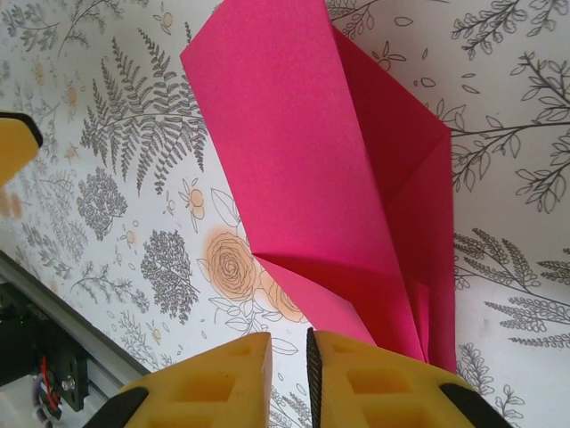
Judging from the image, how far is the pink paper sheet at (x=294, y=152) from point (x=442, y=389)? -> 3.4 inches
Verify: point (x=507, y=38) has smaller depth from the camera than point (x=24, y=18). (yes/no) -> yes
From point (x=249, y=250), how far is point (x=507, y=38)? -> 5.4 inches
